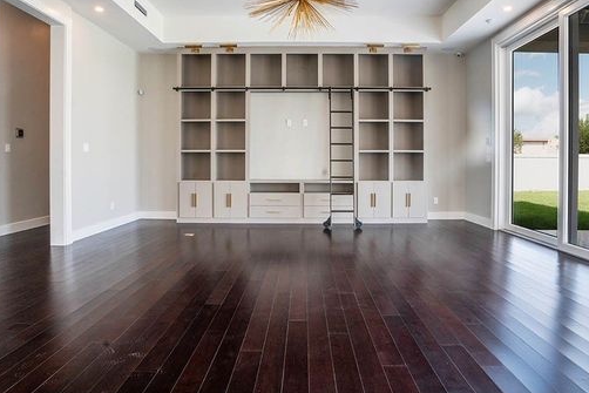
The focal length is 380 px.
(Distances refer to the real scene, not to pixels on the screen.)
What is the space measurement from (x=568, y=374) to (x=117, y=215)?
19.8 ft

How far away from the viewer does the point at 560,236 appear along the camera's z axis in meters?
4.30

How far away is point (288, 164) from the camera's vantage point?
667cm

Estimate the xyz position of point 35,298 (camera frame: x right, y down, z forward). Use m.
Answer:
(-1.87, 0.73, 2.89)

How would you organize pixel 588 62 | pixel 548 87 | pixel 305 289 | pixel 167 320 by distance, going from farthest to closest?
pixel 548 87, pixel 588 62, pixel 305 289, pixel 167 320

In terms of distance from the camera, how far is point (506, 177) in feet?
18.4

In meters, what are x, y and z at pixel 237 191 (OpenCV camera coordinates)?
(-0.94, -0.09, 6.40)

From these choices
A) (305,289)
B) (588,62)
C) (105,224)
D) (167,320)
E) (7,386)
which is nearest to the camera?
(7,386)

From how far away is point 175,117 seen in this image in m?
6.81

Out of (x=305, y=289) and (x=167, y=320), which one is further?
(x=305, y=289)

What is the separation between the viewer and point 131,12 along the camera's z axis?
495 centimetres

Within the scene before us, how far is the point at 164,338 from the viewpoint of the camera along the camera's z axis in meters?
2.23

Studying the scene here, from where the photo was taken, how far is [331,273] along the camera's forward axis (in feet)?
11.5

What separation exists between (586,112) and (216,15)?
5.16 m

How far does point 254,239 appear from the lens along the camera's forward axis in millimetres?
5094

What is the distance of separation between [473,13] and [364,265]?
3623mm

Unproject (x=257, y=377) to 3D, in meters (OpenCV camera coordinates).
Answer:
(-0.17, 0.82, 1.81)

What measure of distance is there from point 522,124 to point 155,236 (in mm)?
5284

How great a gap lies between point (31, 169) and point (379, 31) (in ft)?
19.0

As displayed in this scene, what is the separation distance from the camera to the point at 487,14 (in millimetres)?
4764

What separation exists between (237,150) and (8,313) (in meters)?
4.19

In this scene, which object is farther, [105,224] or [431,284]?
[105,224]

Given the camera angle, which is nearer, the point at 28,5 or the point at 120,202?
the point at 28,5
